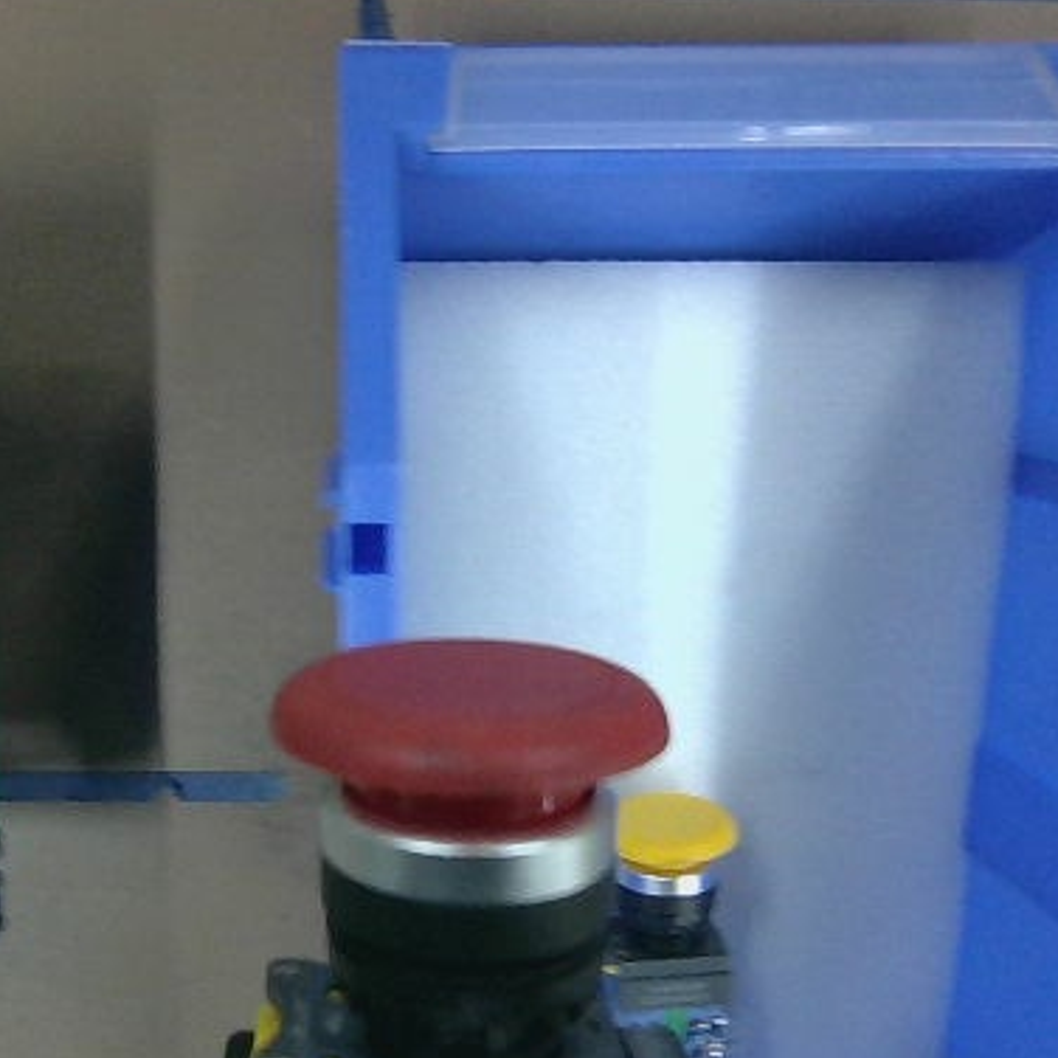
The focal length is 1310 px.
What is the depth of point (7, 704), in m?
0.405
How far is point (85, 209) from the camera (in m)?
0.372
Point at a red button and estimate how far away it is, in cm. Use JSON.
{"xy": [445, 735], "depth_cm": 12.9}
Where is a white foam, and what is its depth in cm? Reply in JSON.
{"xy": [721, 476], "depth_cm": 36.3}
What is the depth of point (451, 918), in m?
0.129
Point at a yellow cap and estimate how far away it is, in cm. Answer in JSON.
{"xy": [671, 834], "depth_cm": 36.3}
